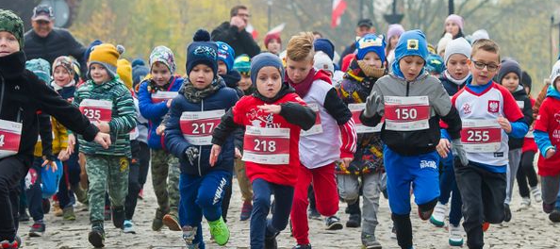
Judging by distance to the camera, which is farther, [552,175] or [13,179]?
[552,175]

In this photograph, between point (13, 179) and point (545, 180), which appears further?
point (545, 180)

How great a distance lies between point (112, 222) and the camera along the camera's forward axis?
1427 centimetres

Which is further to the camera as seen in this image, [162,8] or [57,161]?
[162,8]

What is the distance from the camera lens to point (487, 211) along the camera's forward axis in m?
11.2

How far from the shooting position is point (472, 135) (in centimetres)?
1128

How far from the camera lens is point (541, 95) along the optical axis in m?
15.6

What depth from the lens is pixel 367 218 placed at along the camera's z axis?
12.2 meters

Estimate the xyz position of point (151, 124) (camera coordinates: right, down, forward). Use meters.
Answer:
(-1.23, 0.00, 13.48)

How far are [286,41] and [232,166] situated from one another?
68.3 meters

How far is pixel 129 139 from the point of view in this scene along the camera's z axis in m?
13.5

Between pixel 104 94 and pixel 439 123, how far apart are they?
3.20 meters

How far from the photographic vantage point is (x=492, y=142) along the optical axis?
11177 millimetres

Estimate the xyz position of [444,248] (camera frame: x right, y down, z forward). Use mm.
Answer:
(1428, 1076, 12302)

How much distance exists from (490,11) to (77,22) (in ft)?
69.2

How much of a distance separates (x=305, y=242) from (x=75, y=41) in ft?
23.0

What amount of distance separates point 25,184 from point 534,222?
5317 millimetres

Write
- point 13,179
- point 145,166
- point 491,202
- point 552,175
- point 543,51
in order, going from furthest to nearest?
point 543,51
point 145,166
point 552,175
point 491,202
point 13,179

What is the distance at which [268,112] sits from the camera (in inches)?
391

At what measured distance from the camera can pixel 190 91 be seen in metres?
11.2

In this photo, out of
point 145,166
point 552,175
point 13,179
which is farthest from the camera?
point 145,166

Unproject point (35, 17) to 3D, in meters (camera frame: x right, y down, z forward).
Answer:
(-2.91, -1.27, 16.84)

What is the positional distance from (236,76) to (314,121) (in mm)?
4330
